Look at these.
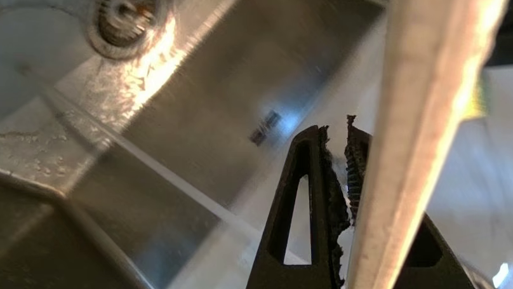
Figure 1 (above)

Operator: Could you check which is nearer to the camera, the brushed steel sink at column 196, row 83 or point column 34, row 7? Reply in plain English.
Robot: The closer one is point column 34, row 7.
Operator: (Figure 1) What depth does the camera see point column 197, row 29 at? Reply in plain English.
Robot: 59.8cm.
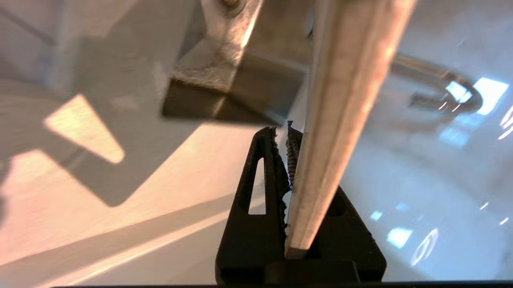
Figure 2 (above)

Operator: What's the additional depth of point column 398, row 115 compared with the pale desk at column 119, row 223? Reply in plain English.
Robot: Roughly 29.1cm.
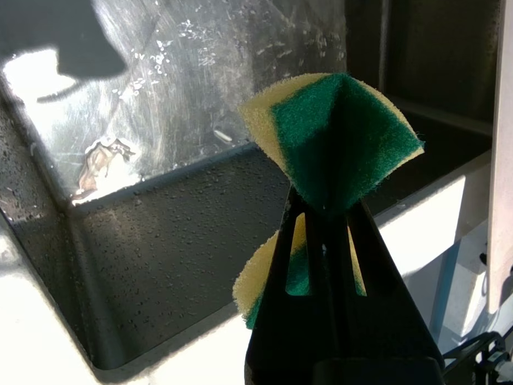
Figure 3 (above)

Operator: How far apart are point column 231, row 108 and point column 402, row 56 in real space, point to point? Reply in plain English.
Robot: They're about 26.5cm apart.
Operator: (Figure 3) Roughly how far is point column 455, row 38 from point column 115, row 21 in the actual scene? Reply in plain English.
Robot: That's roughly 39.6cm.
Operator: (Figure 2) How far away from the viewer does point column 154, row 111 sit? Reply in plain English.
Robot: Roughly 31.5cm from the viewpoint.
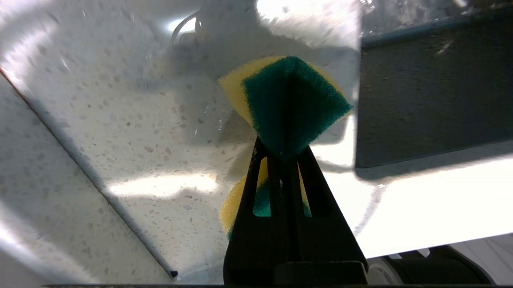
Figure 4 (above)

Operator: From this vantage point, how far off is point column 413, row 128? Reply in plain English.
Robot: Approximately 21.0cm.
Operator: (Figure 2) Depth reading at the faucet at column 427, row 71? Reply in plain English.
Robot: Roughly 56.5cm from the viewpoint.
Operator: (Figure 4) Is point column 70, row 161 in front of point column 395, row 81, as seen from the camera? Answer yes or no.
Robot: Yes
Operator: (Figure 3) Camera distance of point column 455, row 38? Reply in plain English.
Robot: 43.7cm.
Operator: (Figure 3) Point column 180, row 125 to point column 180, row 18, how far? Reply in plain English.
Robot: Around 10.7cm.
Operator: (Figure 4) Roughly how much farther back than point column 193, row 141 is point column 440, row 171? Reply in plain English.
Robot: Looks like 4.0cm.
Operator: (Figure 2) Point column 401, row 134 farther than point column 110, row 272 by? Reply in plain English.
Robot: by 33.4cm
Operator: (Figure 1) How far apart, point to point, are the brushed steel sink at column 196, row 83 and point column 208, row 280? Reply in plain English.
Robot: About 26.7cm apart.
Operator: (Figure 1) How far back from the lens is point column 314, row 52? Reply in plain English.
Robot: 57.1cm or so.
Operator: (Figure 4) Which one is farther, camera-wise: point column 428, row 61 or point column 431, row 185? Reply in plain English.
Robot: Looks like point column 428, row 61.
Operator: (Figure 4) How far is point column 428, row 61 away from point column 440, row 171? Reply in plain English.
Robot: 15.1cm or so.
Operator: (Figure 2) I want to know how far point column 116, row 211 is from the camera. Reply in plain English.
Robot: It's about 34.0cm away.
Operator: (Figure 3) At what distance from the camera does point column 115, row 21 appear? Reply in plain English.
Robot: Depth: 34.9cm.
